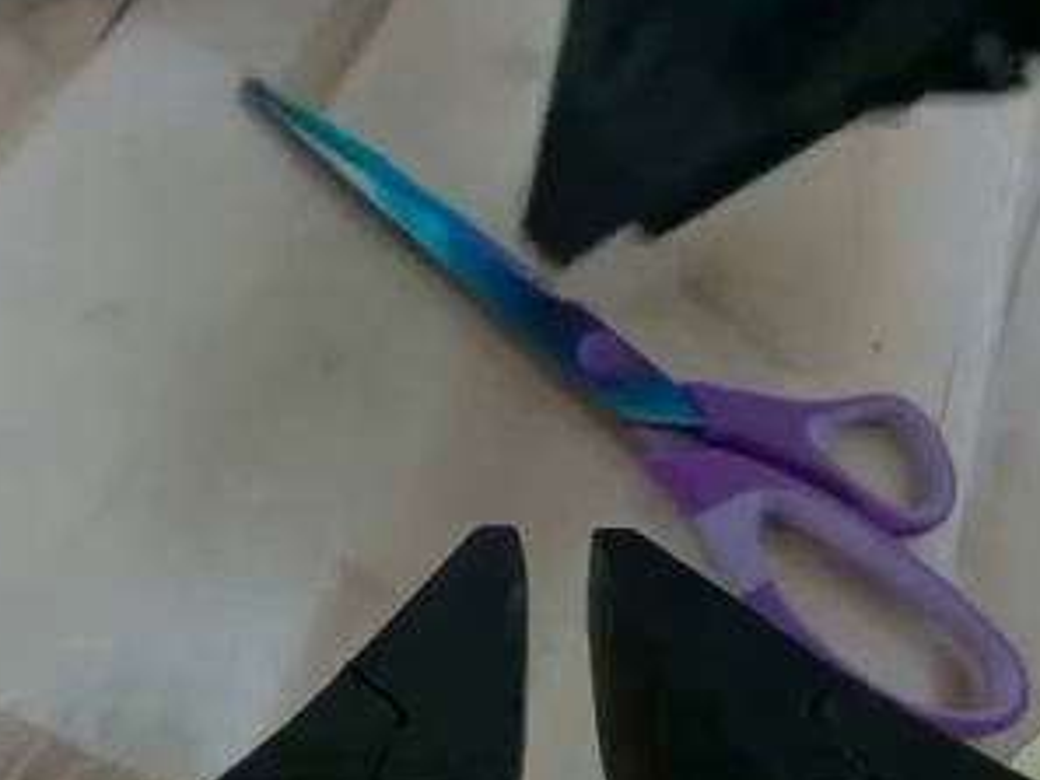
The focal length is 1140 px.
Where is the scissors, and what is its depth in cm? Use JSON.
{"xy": [733, 442], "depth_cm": 24.4}
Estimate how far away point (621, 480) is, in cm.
23.6
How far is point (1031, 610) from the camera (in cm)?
27.1
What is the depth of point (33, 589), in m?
0.18
